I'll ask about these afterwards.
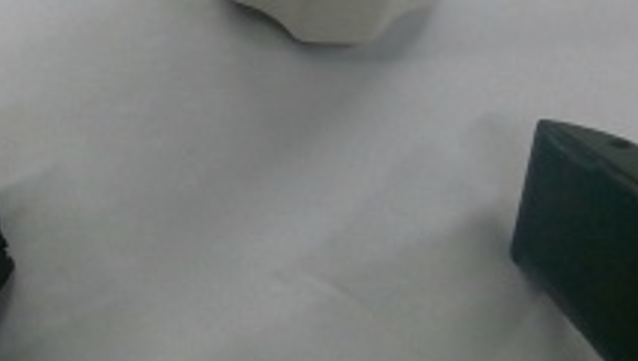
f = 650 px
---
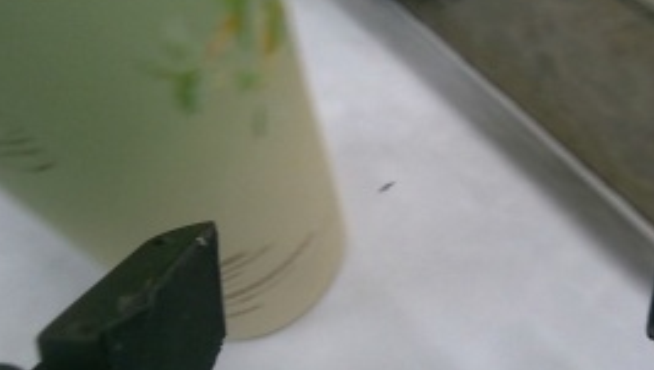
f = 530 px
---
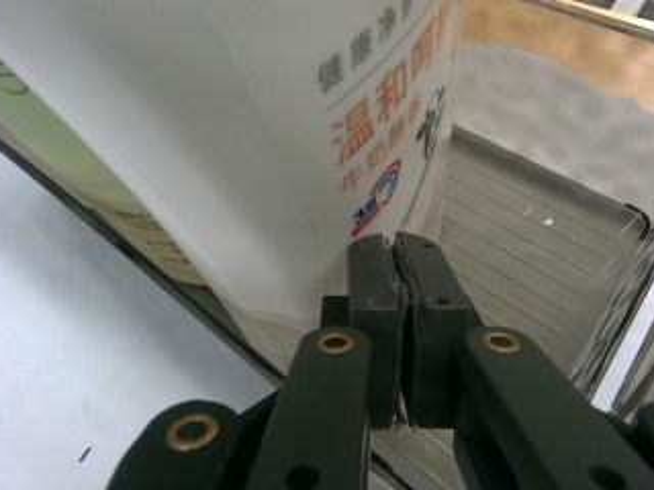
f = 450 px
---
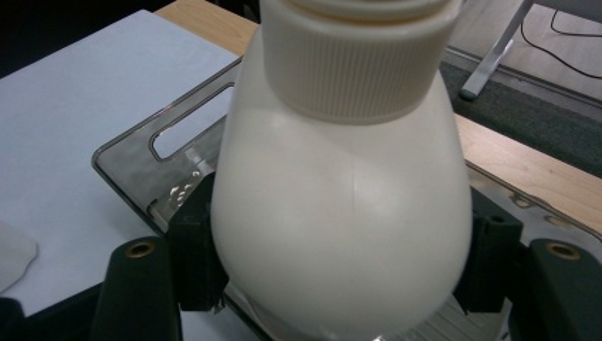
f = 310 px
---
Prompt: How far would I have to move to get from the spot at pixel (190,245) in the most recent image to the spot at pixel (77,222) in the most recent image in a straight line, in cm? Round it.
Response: approximately 24 centimetres

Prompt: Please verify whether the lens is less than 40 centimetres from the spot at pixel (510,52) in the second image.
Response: yes

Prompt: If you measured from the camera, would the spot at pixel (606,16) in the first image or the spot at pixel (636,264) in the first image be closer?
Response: the spot at pixel (636,264) in the first image

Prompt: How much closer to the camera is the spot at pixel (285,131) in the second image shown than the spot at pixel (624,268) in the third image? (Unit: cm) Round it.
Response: 5 centimetres

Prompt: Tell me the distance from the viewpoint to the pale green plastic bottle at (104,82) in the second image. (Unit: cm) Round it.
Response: approximately 9 centimetres

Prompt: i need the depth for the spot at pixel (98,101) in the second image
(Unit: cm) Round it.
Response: approximately 9 centimetres

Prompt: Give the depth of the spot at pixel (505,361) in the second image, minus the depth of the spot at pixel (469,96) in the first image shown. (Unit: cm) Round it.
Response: 5 centimetres

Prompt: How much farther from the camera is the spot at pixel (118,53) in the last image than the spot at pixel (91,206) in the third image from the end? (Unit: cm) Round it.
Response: 26 centimetres

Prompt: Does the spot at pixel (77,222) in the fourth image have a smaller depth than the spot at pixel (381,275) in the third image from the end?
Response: no

